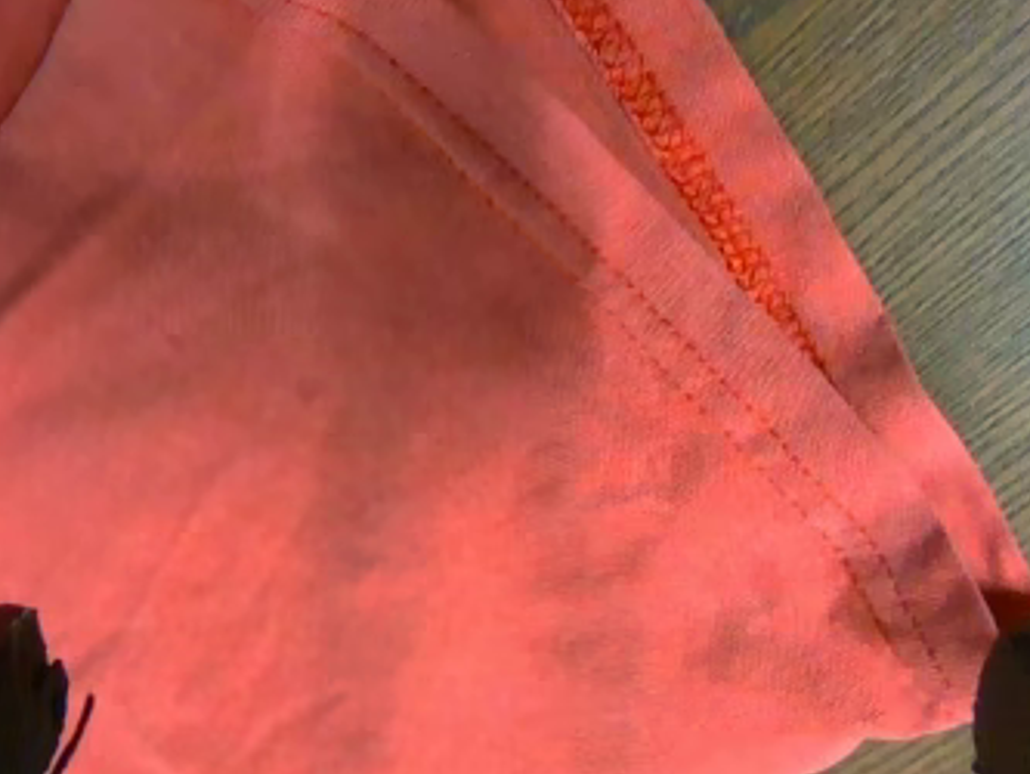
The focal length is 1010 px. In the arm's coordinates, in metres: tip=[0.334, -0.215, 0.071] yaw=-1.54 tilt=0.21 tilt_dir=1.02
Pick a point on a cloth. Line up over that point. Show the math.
Cloth: at (199, 267)
Where the gripper would land: (597, 380)
Gap right in the picture ≈ -0.068 m
Gap up in the picture ≈ 0.014 m
Picture right, in the arm's axes = (cos(yaw), sin(yaw)) = (cos(-1.54), sin(-1.54)) = (0.031, -1.000)
Picture up, in the arm's axes = (-sin(yaw), cos(yaw)) = (1.000, 0.031)
Move = gap right × picture right + gap up × picture up = -0.068 × (0.031, -1.000) + 0.014 × (1.000, 0.031) = (0.012, 0.068) m
Target = tip + move = (0.334, -0.215) + (0.012, 0.068) = (0.346, -0.147) m
Length of the move = √(0.012² + 0.068²) = 0.069 m
Lined up before the move (within 0.02 m)? 0.069 ≥ 0.02, so no
